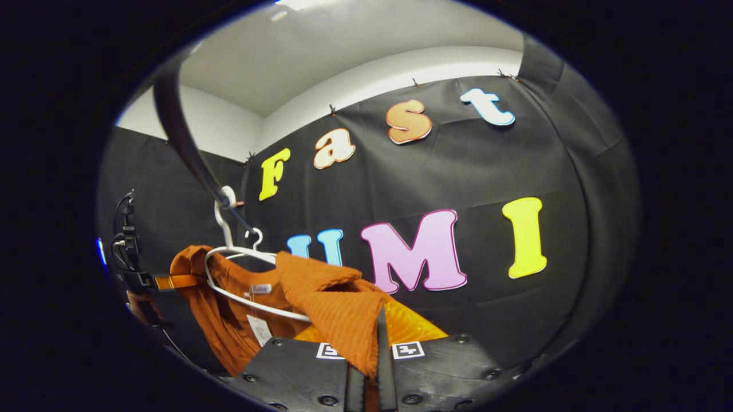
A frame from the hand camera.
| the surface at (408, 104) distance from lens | 73 cm. |
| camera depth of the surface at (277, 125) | 185 cm. |
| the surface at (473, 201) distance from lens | 51 cm. |
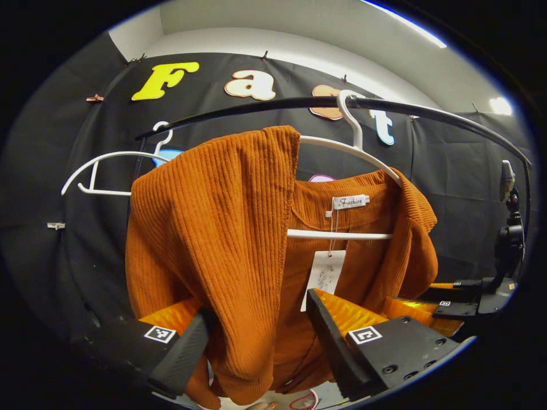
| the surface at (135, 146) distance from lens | 57 cm. |
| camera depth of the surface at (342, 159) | 74 cm. |
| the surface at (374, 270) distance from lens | 20 cm. |
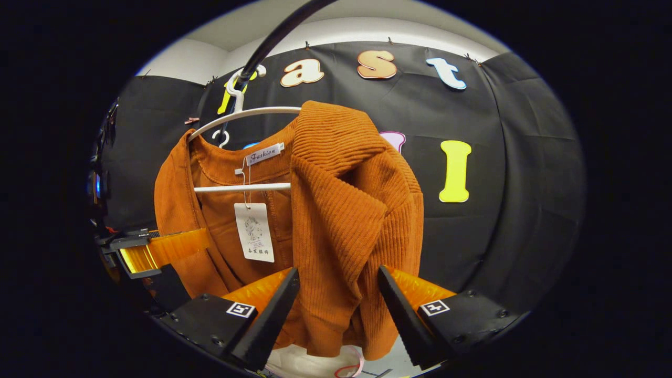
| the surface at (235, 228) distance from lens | 21 cm. |
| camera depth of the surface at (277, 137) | 19 cm. |
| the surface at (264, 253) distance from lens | 20 cm. |
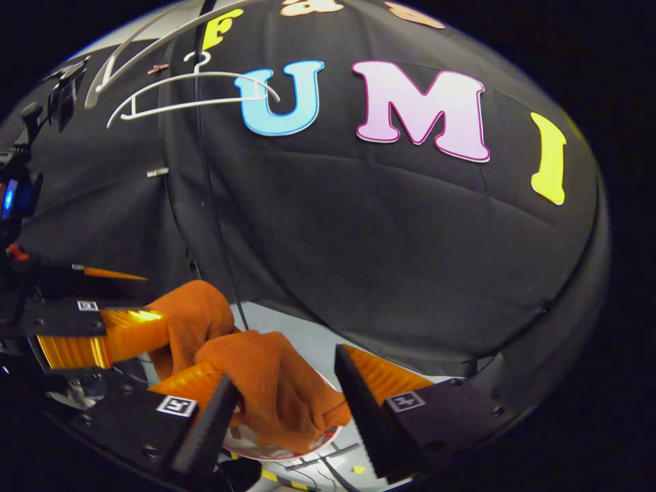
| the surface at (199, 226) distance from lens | 89 cm. |
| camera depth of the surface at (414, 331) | 76 cm. |
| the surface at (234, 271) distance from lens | 94 cm. |
